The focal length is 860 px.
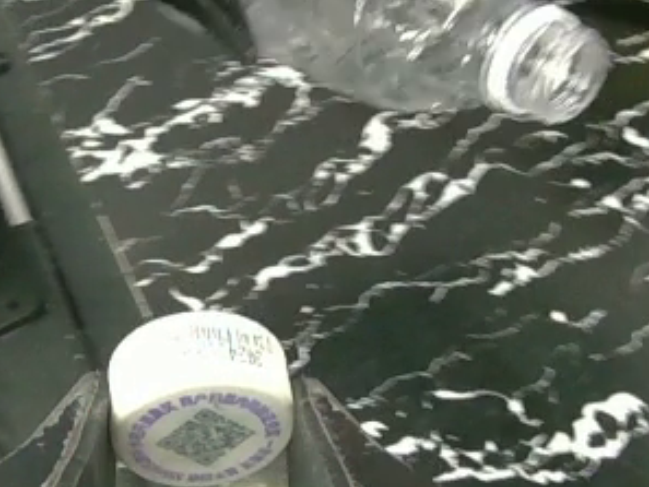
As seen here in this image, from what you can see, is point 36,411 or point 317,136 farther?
point 317,136

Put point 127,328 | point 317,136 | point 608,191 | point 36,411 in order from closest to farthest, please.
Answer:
point 36,411 → point 127,328 → point 608,191 → point 317,136

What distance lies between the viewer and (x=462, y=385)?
0.450 m

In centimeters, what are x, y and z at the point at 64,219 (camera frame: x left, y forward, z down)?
(16.4, 52.7, -1.5)

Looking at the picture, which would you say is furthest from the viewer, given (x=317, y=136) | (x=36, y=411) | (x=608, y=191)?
(x=317, y=136)

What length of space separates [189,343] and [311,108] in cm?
44.9

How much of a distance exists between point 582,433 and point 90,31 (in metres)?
0.427

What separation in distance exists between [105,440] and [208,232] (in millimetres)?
407

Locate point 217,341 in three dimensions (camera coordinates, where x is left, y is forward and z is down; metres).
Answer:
(0.016, 0.126, 0.015)

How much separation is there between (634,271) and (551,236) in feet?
0.153

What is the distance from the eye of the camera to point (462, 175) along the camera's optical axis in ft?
1.722

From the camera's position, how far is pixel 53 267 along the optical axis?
0.502 meters

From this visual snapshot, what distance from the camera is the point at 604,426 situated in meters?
0.436

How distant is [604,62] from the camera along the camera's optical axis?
25.9cm

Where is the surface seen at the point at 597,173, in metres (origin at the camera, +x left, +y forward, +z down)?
(-0.156, 0.521, -0.040)

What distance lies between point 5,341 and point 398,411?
22.3 centimetres

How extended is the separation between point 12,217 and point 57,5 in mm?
198

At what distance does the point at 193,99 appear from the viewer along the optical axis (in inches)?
22.51

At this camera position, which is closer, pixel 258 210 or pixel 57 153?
pixel 258 210

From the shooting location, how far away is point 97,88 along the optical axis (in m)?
0.582

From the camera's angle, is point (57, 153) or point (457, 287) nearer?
point (457, 287)

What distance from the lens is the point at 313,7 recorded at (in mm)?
293

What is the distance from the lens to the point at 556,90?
25.6 cm
